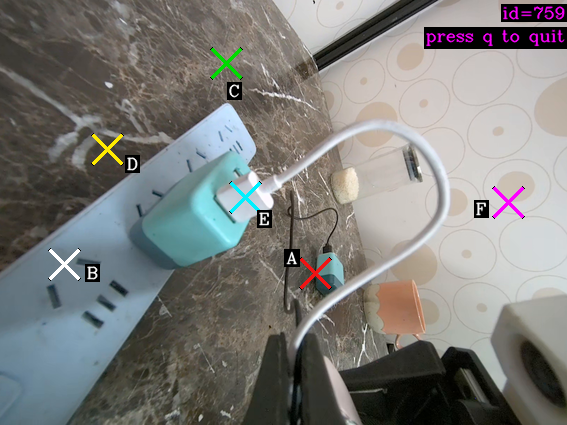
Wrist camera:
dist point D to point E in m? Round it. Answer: 0.10 metres
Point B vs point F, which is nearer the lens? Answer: point B
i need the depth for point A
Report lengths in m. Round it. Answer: 0.31 metres
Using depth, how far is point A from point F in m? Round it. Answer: 0.47 metres
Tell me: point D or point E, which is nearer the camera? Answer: point E
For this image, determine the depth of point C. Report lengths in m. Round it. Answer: 0.26 metres
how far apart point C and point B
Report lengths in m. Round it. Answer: 0.24 metres
